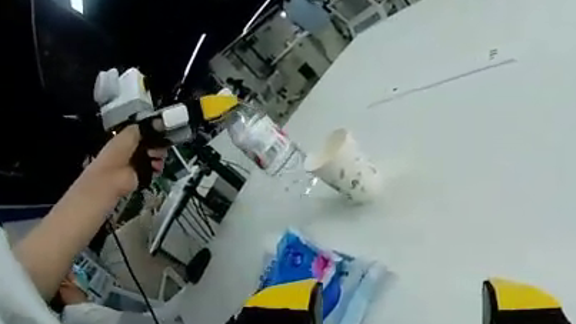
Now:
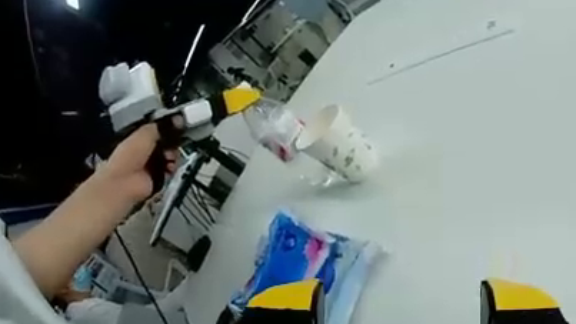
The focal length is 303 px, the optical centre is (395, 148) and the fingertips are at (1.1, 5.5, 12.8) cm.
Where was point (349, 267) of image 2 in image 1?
[355, 285]
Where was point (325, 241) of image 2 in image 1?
[331, 259]
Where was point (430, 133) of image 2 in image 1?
[434, 159]
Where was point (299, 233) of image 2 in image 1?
[306, 251]
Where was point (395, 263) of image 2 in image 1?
[400, 282]
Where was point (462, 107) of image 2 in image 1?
[464, 135]
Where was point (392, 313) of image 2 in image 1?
out of view
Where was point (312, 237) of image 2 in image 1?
[318, 256]
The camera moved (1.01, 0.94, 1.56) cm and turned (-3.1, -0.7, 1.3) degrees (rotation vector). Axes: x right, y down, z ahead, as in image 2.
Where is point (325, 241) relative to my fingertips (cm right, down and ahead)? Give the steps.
Match in image 1: (331, 259)
Lens distortion: small
Without the rotation = (331, 259) rotated by (3.1, 0.7, -1.3) degrees = (338, 242)
Disparity in x = 338 − 325 = 13 px
Pixels from centre = 338 − 395 = -57 px
Depth = (focal length × move right − pixels from centre × move ahead) / disparity = (303 × 1.01 − (-57) × 1.56) / 13 = (306.03 − (-88.92)) / 13 = 394.95 / 13 = 30.4 cm
Right of the camera ≈ -7.4 cm
Down from the camera ≈ 9.9 cm
Offset = (right, down, depth) − fingertips = (-7.4, 9.9, 30.4) − (1.1, 5.5, 12.8) = (-8.5, 4.4, 17.6) cm
Would closing now pinch that exact spot? no
